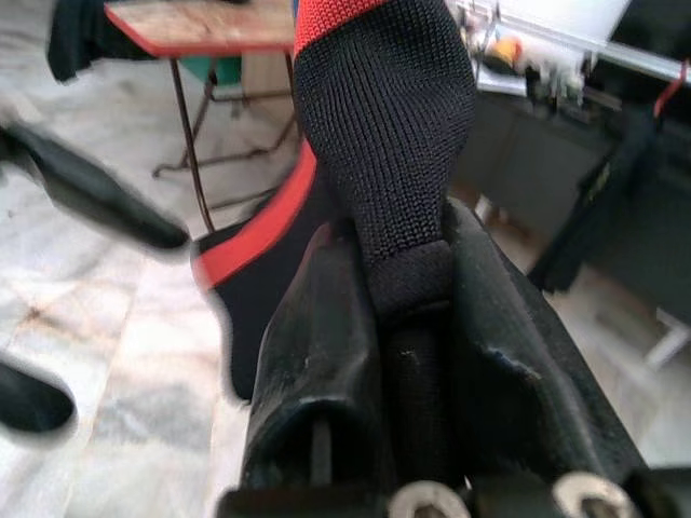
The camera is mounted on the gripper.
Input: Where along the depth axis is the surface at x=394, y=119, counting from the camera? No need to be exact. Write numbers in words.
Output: eight centimetres
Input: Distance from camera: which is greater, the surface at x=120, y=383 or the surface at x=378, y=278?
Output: the surface at x=120, y=383
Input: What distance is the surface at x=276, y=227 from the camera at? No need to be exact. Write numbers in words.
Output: eleven centimetres
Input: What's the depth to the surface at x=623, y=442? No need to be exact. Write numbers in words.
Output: six centimetres
